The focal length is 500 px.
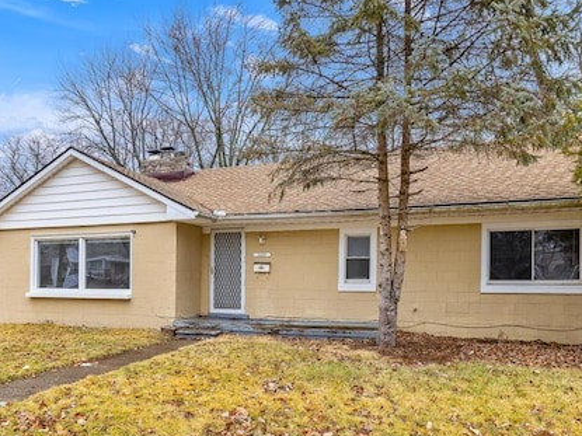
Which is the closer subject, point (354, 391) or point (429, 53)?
point (354, 391)

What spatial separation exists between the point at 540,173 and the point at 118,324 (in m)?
9.77

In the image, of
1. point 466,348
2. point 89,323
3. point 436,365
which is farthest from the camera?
point 89,323

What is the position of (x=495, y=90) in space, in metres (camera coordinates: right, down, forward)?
(2.90, -1.81, 7.60)

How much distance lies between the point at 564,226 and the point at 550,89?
3.02 meters

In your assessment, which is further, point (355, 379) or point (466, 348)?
point (466, 348)

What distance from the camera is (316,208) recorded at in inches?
438

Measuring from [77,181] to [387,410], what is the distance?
30.7ft

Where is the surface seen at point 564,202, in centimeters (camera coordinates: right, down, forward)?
(464, -24, 908)

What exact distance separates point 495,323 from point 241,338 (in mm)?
4882

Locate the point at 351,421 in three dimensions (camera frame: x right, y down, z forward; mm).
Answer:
(588, 2007, 4919)

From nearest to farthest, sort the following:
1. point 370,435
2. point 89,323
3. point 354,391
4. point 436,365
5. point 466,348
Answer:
point 370,435 < point 354,391 < point 436,365 < point 466,348 < point 89,323

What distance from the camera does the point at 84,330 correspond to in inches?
435

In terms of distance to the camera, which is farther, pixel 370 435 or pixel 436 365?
pixel 436 365

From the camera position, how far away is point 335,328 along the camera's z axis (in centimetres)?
1011

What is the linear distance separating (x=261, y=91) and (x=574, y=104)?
188 inches

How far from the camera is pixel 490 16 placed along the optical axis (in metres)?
7.92

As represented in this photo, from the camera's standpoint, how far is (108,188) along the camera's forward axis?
1149 centimetres

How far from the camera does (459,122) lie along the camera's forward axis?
7.89 m

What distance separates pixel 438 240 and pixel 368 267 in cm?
151

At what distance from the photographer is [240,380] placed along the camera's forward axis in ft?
20.4

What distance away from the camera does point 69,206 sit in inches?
463

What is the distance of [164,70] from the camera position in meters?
25.9
